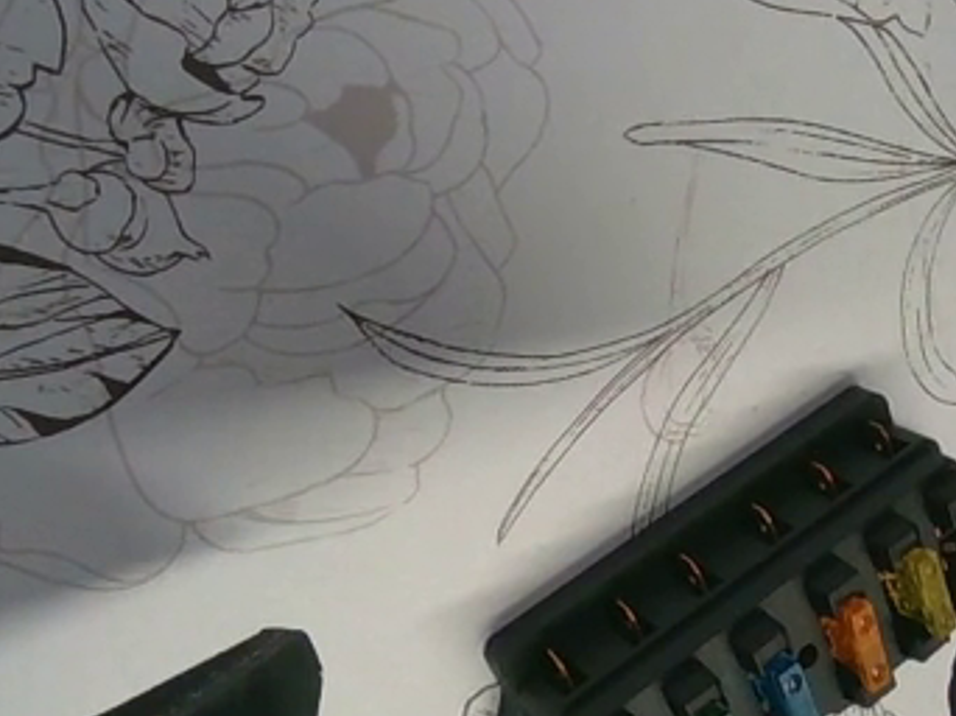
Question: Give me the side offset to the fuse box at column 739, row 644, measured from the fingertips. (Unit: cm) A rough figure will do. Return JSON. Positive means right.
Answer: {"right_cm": 2}

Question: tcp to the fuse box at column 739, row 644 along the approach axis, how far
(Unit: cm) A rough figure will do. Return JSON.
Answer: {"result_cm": 2}

